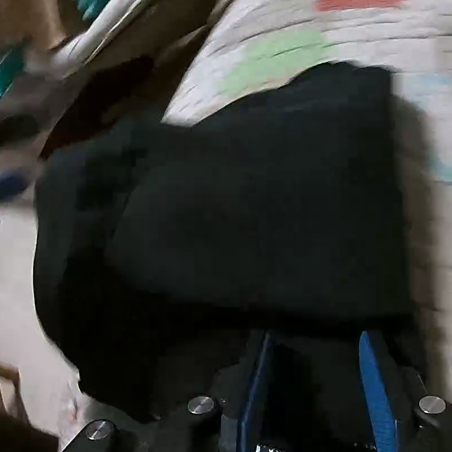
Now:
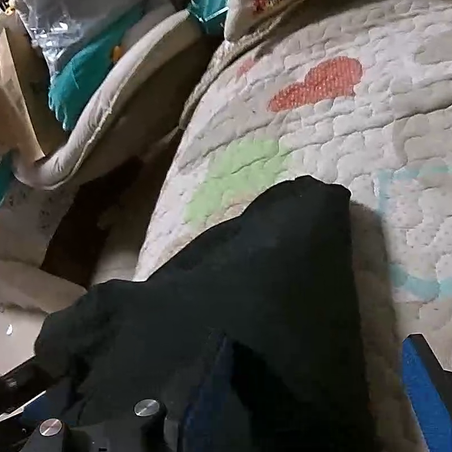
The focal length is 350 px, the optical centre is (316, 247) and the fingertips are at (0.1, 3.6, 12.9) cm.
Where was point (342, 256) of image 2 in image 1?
[381, 129]
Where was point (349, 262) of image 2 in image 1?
[386, 136]
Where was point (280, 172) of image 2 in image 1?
[321, 59]
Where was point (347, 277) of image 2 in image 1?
[384, 147]
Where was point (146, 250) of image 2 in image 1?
[171, 117]
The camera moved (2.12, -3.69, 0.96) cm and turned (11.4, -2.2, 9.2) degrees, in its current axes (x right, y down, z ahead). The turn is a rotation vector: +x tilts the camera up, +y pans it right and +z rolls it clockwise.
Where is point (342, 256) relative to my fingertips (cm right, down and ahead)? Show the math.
Match in image 1: (381, 129)
Lens distortion: too large to triangulate
Estimated depth ≈ 18.0 cm
Right of the camera = (x − centre x) × depth ÷ focal length = (342 − 316) × 18.0 ÷ 350 = 1.3 cm
Down from the camera = (y − centre y) × depth ÷ focal length = (256 − 247) × 18.0 ÷ 350 = 0.5 cm
Offset = (right, down, depth) − fingertips = (1.3, 0.5, 18.0) − (0.1, 3.6, 12.9) = (1.2, -3.1, 5.1) cm
Would the fingertips close on that exact spot? no
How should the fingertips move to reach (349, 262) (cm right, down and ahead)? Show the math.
Match in image 1: (386, 136)
Lens distortion: too large to triangulate
Estimated depth ≈ 18.1 cm
Right of the camera = (x − centre x) × depth ÷ focal length = (349 − 316) × 18.1 ÷ 350 = 1.7 cm
Down from the camera = (y − centre y) × depth ÷ focal length = (262 − 247) × 18.1 ÷ 350 = 0.8 cm
Offset = (right, down, depth) − fingertips = (1.7, 0.8, 18.1) − (0.1, 3.6, 12.9) = (1.6, -2.8, 5.2) cm
Would the fingertips close on that exact spot? no
